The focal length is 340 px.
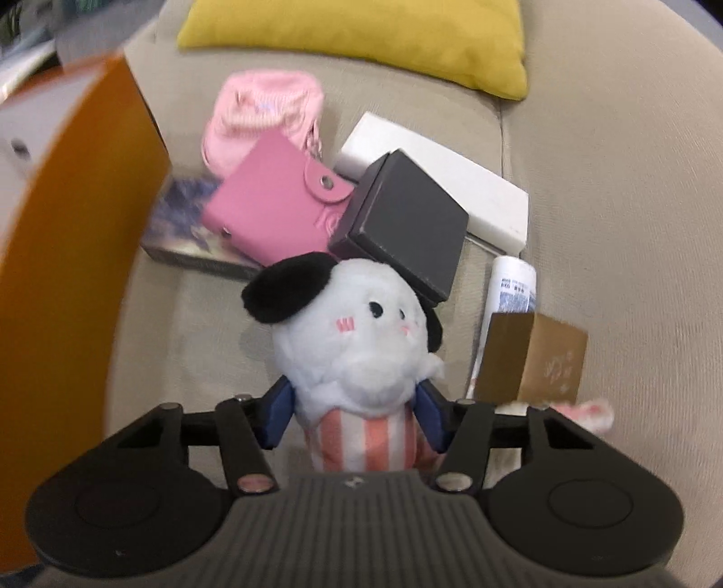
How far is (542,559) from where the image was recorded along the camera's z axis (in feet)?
0.12

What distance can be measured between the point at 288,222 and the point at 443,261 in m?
0.09

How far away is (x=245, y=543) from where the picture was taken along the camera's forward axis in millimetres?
41

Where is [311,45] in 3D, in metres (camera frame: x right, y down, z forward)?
(-0.056, -0.293, 0.291)

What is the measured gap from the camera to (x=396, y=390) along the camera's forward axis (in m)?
0.12

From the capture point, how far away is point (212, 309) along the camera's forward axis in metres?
0.20

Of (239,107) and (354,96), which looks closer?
(239,107)

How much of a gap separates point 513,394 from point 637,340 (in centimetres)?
9.1

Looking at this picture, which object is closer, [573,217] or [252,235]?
[252,235]

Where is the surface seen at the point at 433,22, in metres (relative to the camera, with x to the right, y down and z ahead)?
(0.075, -0.299, 0.253)

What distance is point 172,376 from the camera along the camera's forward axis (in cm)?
17.9

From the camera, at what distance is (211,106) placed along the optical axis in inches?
10.25

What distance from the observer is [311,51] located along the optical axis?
304mm

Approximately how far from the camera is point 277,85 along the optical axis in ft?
0.76

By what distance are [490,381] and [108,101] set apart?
0.28m

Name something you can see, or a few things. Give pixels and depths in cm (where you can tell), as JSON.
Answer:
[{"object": "white tube", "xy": [513, 290], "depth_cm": 23.0}, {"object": "book", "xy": [181, 226], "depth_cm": 19.0}, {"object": "pink wallet", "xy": [271, 213], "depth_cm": 17.0}, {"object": "white dog plush", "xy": [357, 335], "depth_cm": 11.7}, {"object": "orange box wall", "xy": [68, 272]}]

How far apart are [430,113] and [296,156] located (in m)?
0.19

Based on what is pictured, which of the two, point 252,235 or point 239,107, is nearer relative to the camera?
point 252,235
